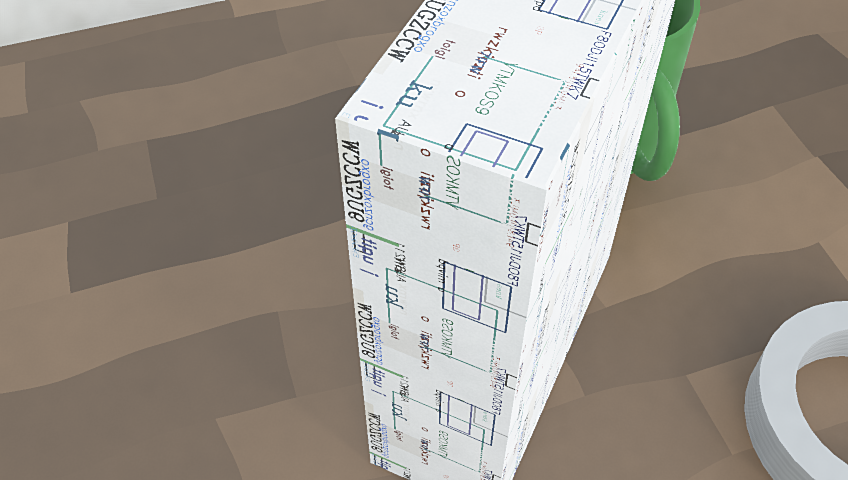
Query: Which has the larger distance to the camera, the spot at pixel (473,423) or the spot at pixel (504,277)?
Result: the spot at pixel (473,423)
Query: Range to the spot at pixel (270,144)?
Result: 0.526 m
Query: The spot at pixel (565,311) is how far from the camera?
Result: 0.365 m
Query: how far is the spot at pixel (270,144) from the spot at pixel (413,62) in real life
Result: 0.285 m
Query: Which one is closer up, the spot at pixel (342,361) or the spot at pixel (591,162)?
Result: the spot at pixel (591,162)
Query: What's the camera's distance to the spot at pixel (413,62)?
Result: 0.254 m
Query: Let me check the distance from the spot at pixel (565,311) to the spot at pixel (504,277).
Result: 0.112 m
